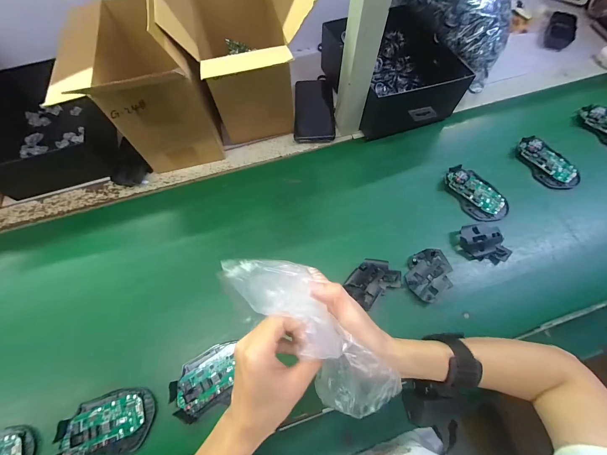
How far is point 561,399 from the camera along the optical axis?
27.5 cm

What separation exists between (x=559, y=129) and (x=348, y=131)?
0.466m

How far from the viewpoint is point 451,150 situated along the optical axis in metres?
0.555

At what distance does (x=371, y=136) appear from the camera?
1.623 ft

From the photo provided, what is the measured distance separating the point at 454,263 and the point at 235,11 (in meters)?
0.616

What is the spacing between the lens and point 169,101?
0.374 m

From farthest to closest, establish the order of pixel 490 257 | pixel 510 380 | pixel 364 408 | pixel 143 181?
pixel 143 181 > pixel 490 257 > pixel 510 380 > pixel 364 408

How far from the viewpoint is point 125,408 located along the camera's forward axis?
1.167 ft

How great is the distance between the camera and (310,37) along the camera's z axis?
0.638m

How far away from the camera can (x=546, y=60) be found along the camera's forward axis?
65.1 centimetres

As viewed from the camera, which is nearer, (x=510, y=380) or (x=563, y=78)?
(x=510, y=380)

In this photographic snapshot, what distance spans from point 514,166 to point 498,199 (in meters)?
0.103

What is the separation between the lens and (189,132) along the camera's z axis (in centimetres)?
43.5

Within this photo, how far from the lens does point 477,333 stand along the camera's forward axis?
1.254 ft

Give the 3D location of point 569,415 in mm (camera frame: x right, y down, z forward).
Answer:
(268, 189, 268)

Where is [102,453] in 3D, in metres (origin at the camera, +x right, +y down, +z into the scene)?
(-0.260, 0.292, 0.345)

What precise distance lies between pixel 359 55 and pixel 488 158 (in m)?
0.349

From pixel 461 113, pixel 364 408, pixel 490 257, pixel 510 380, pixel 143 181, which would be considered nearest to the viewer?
pixel 364 408

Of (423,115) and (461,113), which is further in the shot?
(461,113)

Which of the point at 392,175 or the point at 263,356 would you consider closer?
the point at 263,356

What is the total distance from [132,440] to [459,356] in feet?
1.364

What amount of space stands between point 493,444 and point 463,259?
0.880 feet

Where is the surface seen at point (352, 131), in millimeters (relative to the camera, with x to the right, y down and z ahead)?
(97, -188, 523)
